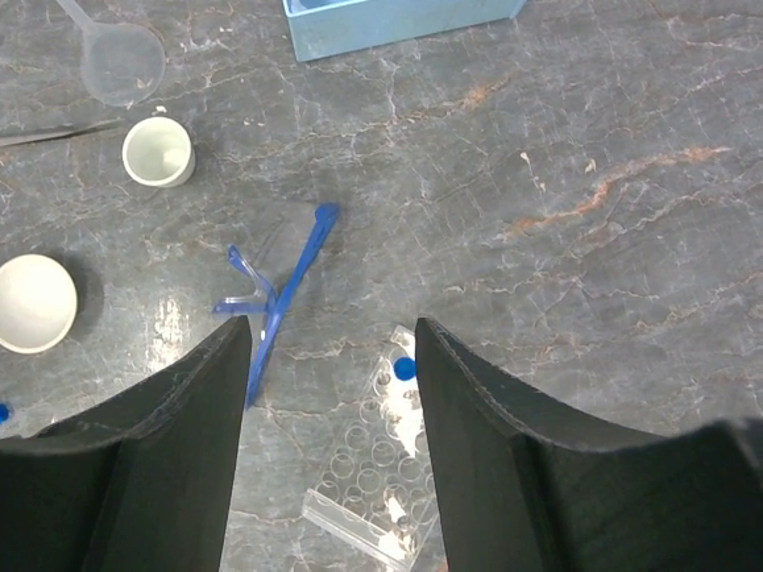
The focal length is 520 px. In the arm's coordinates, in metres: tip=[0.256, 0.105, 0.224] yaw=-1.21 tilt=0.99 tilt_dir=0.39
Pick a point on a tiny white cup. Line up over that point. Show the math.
Tiny white cup: at (158, 152)
Going straight down, the gripper lands at: (345, 324)
Offset right in the image: about -0.128 m
Offset up in the image: about 0.118 m
Image right, in the arm's axes = (cos(yaw), sin(yaw)) = (cos(-1.21), sin(-1.21)) = (0.353, -0.936)
Image up, in the arm's axes = (-sin(yaw), cos(yaw)) = (0.936, 0.353)
Move = offset right * image right + offset up * image up = -0.128 * (0.353, -0.936) + 0.118 * (0.936, 0.353) = (0.065, 0.161) m
Goal = tip + move = (0.256, 0.105) + (0.065, 0.161) = (0.321, 0.266) m
Length of the move = sqrt(0.065^2 + 0.161^2) = 0.174 m
Lined up to begin with (within 0.02 m)? 0.174 >= 0.02, so no
